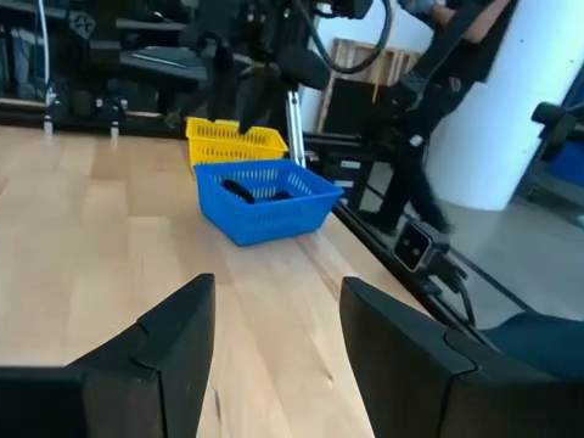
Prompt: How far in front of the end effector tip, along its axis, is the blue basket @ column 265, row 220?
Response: 0.312 meters

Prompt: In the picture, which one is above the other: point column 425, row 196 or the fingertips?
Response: point column 425, row 196

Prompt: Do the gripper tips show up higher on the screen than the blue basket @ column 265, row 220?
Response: no

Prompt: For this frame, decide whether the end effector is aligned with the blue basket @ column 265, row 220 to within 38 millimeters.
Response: no

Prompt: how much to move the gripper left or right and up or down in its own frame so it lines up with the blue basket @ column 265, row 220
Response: 0.019 meters to the right / 0.088 meters down

